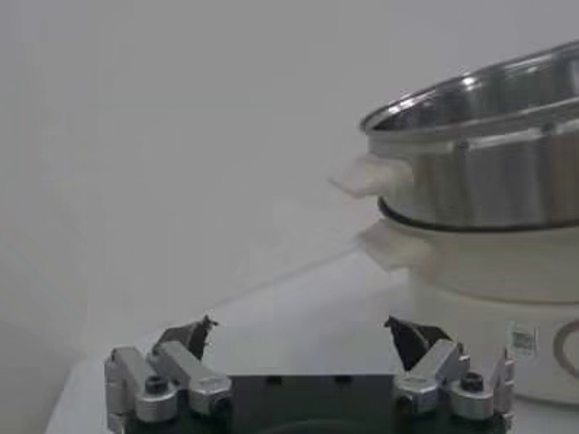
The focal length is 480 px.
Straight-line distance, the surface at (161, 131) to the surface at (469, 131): 428 mm.
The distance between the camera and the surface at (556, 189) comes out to 272 mm.
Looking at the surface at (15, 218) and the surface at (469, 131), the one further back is the surface at (15, 218).
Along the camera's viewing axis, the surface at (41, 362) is 630 mm out.
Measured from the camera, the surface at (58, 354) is 635 mm away.
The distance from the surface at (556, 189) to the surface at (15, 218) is 584 mm.
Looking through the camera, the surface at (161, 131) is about 614 mm away.
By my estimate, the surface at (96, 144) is 594 mm from the camera.
